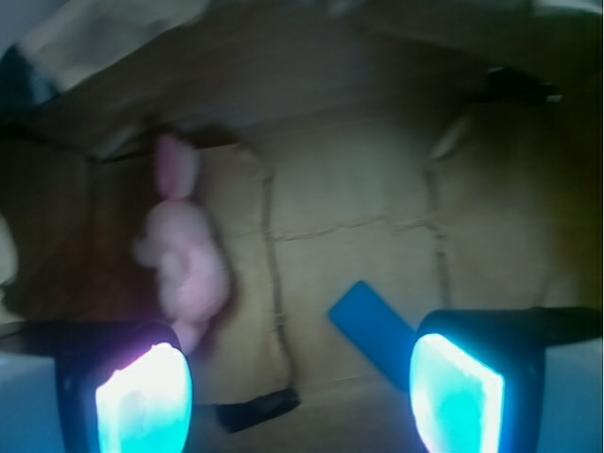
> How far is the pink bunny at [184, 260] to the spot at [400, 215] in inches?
5.0
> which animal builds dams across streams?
a beaver
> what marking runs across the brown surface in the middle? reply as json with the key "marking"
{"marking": "crease lines"}
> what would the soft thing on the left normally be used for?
playing or cuddling
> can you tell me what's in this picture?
a dim, blurry view of a pink plush toy and a blue block on a creased brown cardboard-like surface, with two glowing gripper fingers at the bottom.
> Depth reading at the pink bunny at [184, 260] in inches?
5.9
